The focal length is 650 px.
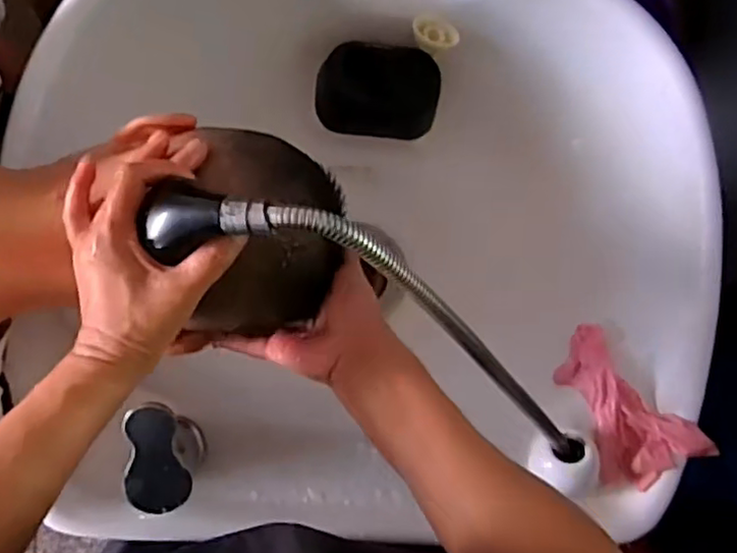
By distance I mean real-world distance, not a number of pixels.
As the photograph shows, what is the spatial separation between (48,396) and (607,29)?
0.538 metres

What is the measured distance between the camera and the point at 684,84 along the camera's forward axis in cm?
56.9

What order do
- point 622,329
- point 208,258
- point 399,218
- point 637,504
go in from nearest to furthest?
point 208,258 < point 637,504 < point 622,329 < point 399,218

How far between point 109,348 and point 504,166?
18.38 inches

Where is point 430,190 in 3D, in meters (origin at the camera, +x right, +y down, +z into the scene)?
(0.070, -0.099, 0.735)

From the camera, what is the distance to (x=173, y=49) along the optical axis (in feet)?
1.873

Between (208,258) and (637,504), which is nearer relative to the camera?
(208,258)

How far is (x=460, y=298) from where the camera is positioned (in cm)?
75.0

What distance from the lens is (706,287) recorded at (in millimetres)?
586

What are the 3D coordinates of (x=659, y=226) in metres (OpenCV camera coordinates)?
(0.272, -0.049, 0.610)

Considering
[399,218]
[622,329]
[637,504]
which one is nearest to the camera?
[637,504]

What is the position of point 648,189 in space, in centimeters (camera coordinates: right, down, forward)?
(26.4, -8.3, 61.1)

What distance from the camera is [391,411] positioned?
16.21 inches

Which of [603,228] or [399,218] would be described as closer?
[603,228]

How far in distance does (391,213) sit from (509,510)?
0.423 m

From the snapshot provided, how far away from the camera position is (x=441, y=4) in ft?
1.995

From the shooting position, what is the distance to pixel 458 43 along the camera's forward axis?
0.643 metres

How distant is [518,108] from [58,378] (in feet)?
1.649

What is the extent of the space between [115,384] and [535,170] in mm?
477

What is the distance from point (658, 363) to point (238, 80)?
0.478 meters

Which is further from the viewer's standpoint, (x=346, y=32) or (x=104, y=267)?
(x=346, y=32)

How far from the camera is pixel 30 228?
400 millimetres

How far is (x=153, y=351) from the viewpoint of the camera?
377 mm
